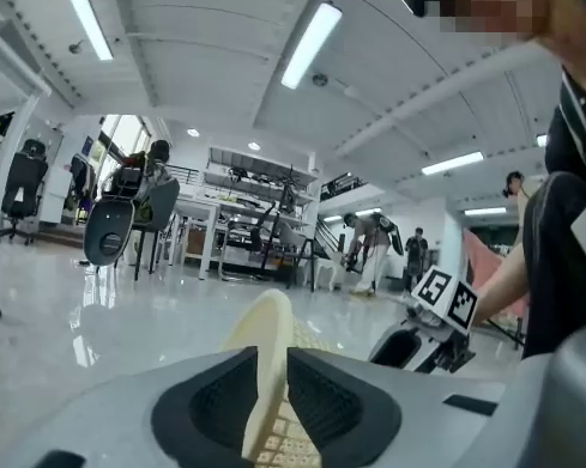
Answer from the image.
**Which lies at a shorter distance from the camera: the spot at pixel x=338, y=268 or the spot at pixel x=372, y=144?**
the spot at pixel x=338, y=268

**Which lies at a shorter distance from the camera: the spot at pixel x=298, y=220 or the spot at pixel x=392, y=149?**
the spot at pixel x=298, y=220

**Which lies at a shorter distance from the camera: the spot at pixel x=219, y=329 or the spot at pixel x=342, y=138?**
the spot at pixel x=219, y=329

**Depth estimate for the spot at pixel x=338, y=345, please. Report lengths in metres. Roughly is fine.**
about 0.7 m

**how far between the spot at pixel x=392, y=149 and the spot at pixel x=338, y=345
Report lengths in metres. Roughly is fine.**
about 4.1 m

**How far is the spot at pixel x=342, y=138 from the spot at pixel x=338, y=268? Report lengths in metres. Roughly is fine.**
about 2.6 m

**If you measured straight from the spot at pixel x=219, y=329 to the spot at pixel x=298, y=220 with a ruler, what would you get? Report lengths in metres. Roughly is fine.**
about 2.5 m

